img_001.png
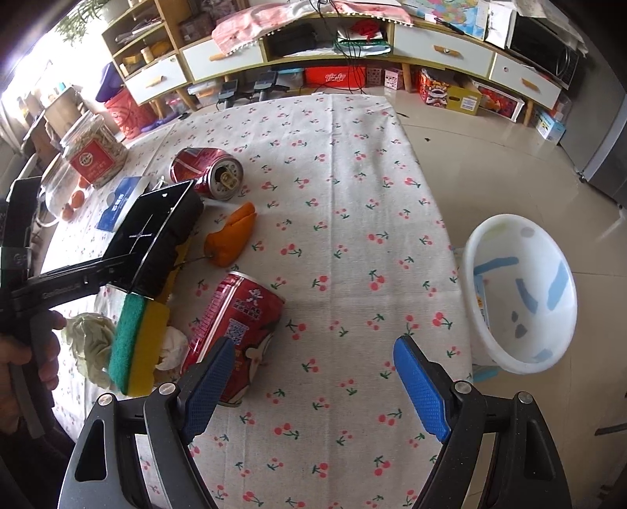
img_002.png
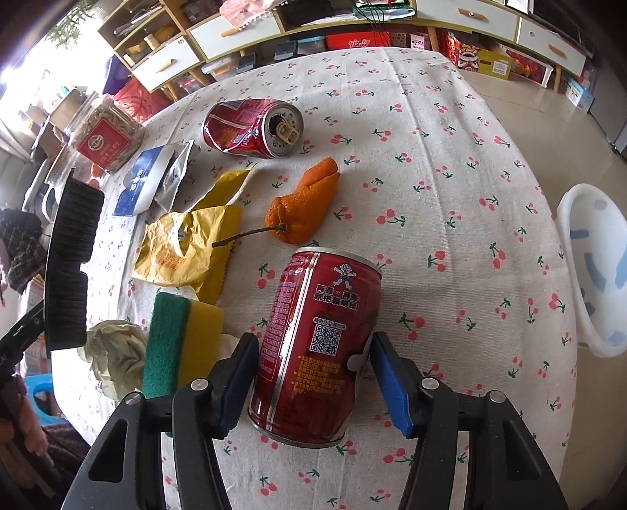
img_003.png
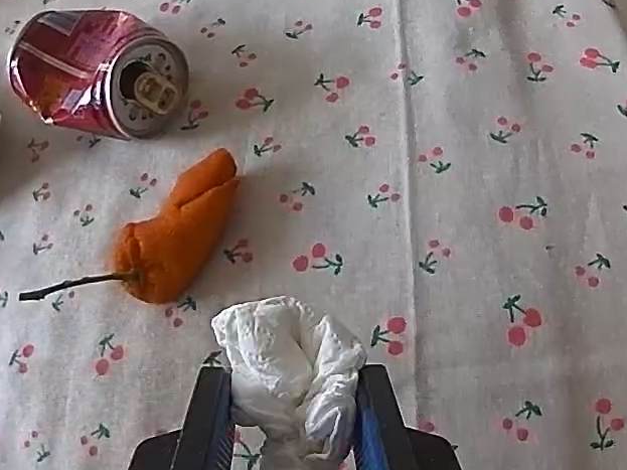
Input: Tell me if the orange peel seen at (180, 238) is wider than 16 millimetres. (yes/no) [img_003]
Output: Yes
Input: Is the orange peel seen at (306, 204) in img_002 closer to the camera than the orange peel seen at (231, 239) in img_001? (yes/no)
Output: Yes
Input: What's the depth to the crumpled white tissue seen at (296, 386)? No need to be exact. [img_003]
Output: 114 millimetres
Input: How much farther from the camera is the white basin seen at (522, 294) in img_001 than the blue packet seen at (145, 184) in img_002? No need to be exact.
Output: 90 millimetres
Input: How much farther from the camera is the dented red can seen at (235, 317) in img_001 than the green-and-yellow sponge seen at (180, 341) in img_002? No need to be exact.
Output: 32 millimetres
